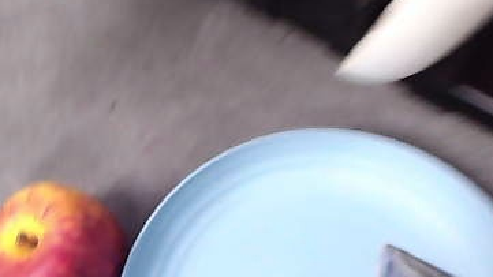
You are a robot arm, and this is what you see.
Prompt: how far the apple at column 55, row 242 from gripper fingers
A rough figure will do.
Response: approximately 0.19 m

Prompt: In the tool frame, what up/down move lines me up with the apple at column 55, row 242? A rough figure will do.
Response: down 0.09 m

